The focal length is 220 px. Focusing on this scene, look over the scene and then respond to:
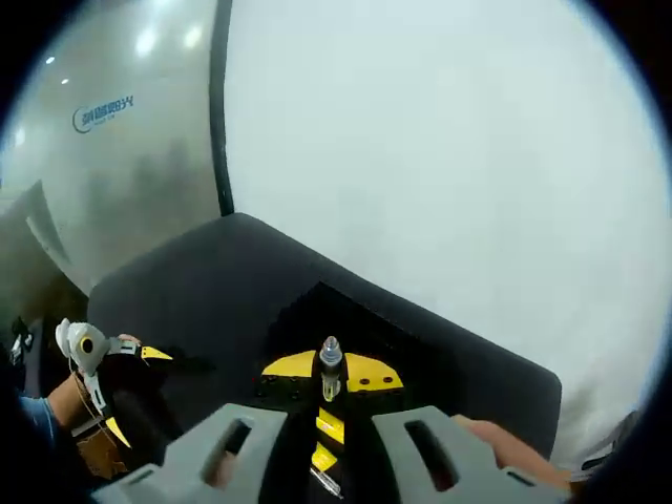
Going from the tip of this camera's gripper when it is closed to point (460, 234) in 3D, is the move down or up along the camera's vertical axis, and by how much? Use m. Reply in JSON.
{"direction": "up", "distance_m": 0.084}

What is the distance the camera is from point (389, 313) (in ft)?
1.490

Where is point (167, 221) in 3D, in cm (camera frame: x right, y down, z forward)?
(-63.5, -11.5, 66.9)

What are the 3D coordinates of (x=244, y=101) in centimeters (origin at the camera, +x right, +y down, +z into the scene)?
(-28.2, -47.1, 53.9)

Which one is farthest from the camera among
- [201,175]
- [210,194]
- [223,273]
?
[210,194]

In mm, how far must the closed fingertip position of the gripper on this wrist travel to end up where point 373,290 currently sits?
393

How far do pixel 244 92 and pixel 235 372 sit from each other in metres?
0.744

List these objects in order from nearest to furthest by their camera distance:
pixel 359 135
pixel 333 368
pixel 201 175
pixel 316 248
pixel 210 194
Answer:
pixel 333 368
pixel 359 135
pixel 316 248
pixel 201 175
pixel 210 194

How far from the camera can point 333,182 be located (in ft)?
1.571

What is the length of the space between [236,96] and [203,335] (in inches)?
27.92

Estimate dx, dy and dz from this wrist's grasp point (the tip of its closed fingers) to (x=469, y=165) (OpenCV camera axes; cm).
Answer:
(20.3, -19.1, 15.6)

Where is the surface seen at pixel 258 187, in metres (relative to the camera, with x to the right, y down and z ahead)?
(-0.246, -0.209, 0.678)

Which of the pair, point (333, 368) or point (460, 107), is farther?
point (460, 107)

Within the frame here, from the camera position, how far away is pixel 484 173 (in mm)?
273

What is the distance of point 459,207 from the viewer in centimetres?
32.7

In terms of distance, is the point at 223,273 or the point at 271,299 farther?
the point at 223,273

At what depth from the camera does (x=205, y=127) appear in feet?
2.083

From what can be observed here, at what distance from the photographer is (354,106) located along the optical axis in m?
0.360

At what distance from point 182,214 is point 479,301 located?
3.215 feet

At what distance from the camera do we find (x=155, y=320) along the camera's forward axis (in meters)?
0.364

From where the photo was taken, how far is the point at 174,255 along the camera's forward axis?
564 mm

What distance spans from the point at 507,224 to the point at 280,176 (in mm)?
553

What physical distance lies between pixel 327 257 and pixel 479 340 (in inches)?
17.33

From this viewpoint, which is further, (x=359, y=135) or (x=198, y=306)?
(x=198, y=306)

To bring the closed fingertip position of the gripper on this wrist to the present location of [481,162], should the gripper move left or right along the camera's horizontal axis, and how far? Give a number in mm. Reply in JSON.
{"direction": "right", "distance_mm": 218}

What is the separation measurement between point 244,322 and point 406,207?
0.389 m

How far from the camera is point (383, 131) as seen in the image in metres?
0.353
